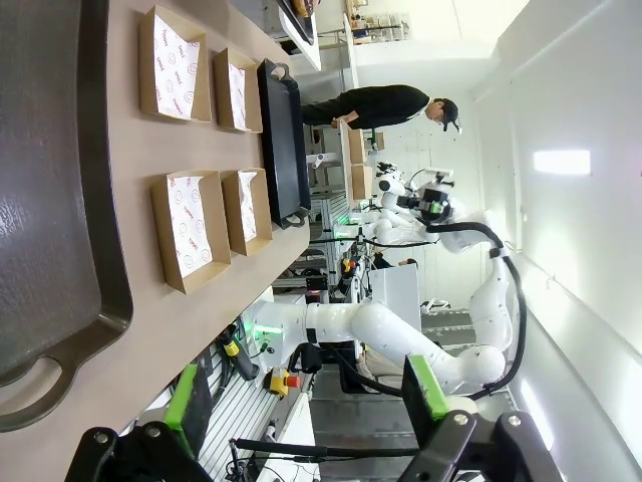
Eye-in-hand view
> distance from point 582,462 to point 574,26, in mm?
3555
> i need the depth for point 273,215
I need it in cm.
81.1
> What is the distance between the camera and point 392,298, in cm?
312.2
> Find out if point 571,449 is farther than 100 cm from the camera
Yes.
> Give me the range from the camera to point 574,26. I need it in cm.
189.0
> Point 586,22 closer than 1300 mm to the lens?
No.
